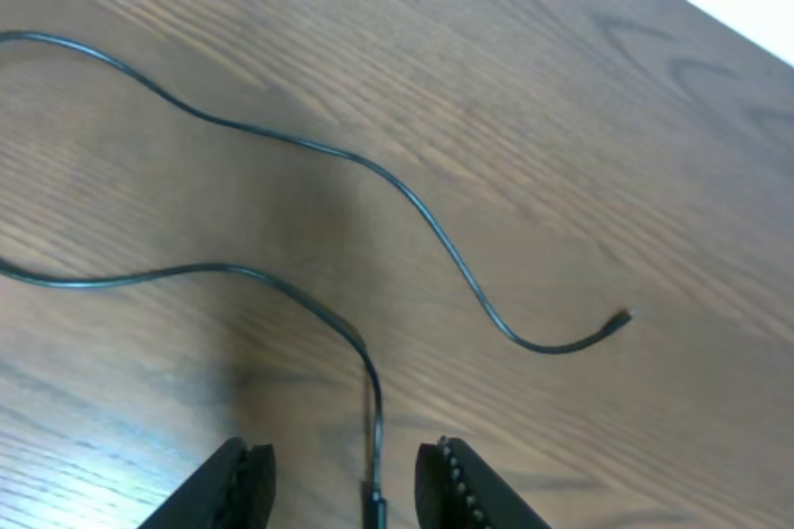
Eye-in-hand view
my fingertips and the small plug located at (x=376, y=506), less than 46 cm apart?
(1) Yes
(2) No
1

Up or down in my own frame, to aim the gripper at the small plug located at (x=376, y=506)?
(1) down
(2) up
1

